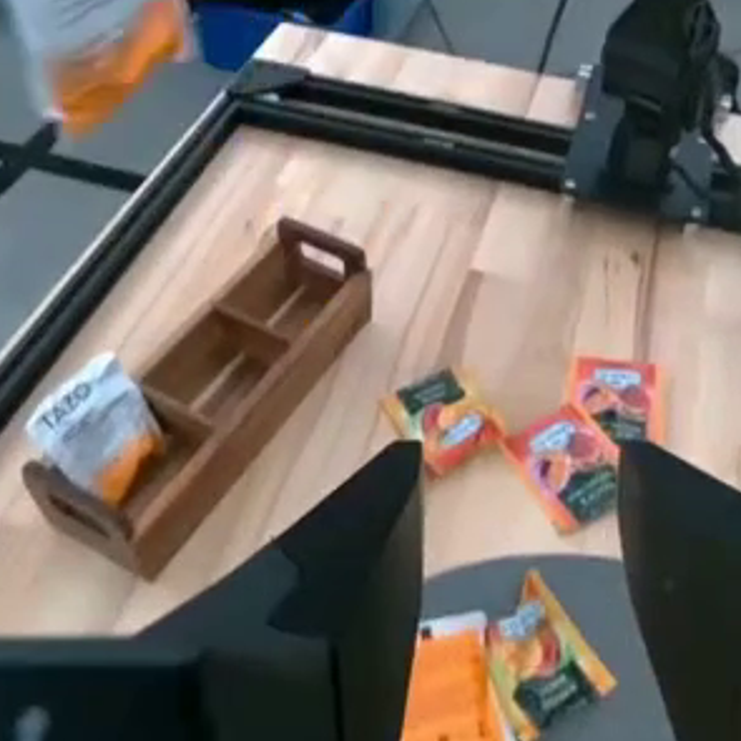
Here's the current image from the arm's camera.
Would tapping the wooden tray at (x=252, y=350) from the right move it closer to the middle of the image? no
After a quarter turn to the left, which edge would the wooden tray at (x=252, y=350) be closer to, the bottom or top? bottom
